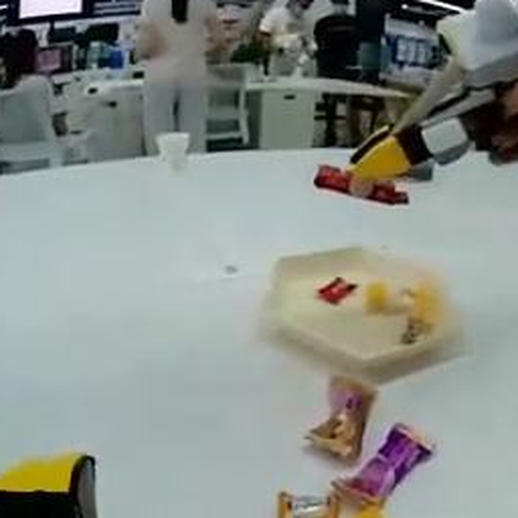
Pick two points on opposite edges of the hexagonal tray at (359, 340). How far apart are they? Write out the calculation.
Physical size ≈ 18.0 cm
Opposite edges: (271, 284), (456, 339)
Size in the image = √((456 − 271)² + (339 − 284)²) = 193 px
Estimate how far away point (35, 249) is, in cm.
41.7
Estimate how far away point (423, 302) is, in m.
0.406
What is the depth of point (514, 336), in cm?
38.2
